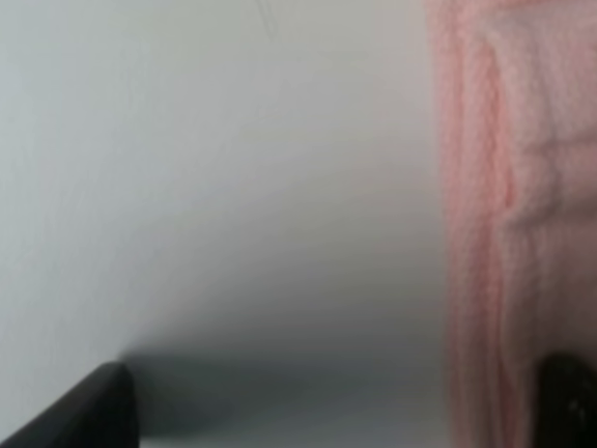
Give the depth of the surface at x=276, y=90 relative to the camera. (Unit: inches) 4.0 in.
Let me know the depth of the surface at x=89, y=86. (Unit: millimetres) 102 mm.
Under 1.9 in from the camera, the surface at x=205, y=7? No.
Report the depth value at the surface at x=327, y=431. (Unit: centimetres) 12.0 cm.
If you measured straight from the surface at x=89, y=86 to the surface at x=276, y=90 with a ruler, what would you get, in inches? 1.2 in.
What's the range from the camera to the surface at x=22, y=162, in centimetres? 10.5 cm.
